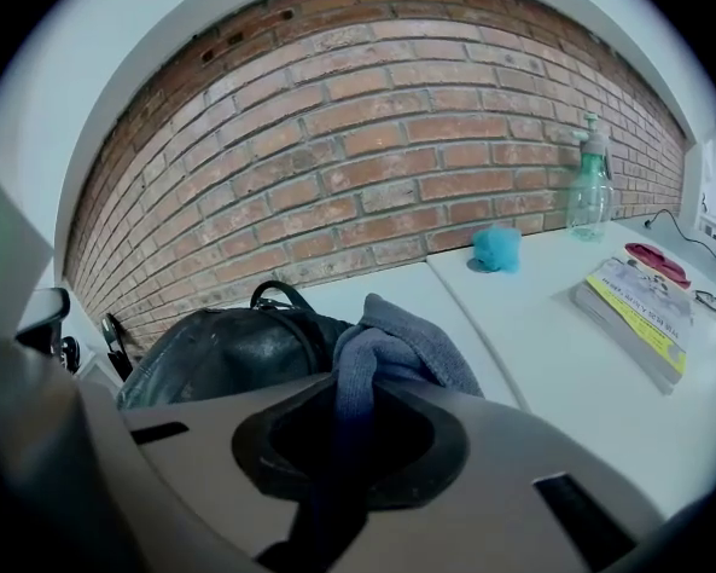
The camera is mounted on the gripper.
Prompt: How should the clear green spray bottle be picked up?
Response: Upright, with a gentle grip

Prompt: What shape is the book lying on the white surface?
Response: It is a flat rectangular block.

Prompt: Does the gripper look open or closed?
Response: Hard to tell from this view

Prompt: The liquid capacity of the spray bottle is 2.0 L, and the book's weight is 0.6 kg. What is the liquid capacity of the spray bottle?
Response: 2.0 L

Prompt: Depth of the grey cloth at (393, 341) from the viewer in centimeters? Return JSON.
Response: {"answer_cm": 10.4}

